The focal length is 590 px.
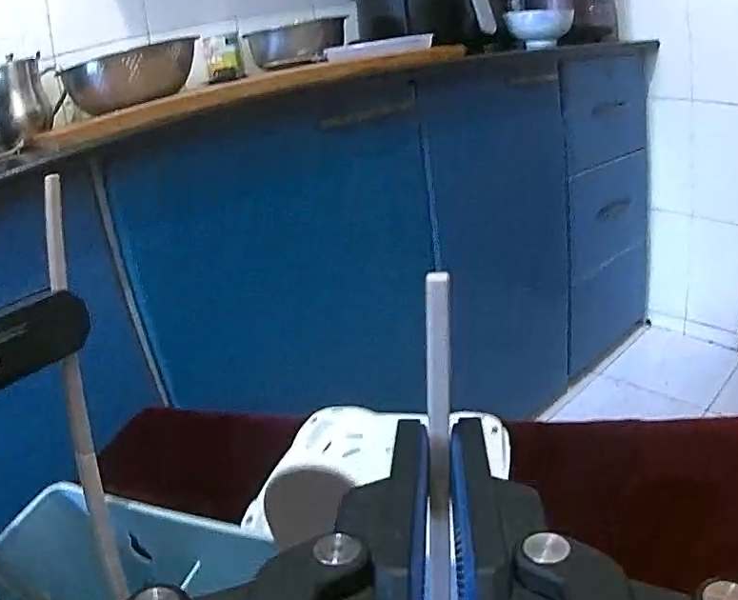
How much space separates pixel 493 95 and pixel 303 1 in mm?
568

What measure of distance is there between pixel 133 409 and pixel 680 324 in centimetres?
140.4

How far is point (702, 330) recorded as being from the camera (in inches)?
55.78

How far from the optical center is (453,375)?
103.9 centimetres

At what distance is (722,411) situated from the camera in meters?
1.15

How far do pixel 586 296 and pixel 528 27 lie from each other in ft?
2.03

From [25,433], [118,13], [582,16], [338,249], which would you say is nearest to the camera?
[25,433]

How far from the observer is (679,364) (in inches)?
53.38

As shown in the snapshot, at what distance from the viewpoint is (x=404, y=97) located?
2.662 feet

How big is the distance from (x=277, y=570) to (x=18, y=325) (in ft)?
0.36

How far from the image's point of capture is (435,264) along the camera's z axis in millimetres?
938

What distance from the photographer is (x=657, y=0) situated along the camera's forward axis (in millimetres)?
1154

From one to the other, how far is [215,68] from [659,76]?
1037 millimetres

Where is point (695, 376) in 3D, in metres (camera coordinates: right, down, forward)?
(0.812, 0.198, 1.293)

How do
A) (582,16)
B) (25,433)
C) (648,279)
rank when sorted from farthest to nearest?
(648,279)
(582,16)
(25,433)

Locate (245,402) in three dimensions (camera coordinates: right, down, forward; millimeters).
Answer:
(-168, 138, 771)

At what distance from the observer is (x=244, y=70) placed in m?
1.10

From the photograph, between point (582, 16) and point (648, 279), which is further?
point (648, 279)

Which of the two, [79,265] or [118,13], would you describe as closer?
[79,265]

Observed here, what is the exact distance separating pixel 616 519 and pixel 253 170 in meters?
0.56

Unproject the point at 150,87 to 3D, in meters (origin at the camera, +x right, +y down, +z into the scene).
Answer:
(-0.301, -0.283, 0.718)

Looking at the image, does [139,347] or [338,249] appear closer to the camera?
[139,347]

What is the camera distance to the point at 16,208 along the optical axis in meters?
0.53
